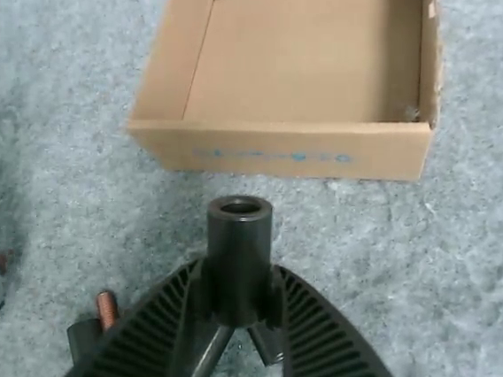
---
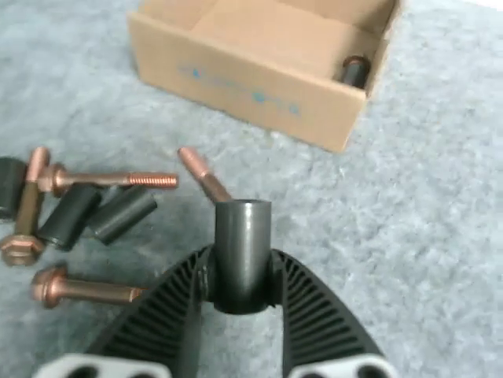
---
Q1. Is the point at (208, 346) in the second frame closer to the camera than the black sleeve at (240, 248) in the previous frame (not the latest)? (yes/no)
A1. no

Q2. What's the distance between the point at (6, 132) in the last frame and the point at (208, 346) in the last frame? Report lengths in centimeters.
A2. about 18.3 cm

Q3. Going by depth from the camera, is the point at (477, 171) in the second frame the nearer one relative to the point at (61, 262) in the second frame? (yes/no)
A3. no

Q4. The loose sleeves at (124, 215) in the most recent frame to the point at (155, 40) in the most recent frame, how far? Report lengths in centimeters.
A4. about 10.9 cm

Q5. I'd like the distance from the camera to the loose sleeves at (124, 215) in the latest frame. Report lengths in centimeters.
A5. about 18.6 cm

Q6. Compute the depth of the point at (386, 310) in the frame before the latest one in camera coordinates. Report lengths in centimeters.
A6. about 18.9 cm

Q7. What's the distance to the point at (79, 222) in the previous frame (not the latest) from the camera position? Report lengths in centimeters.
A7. about 26.0 cm

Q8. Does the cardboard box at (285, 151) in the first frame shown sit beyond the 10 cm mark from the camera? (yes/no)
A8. yes

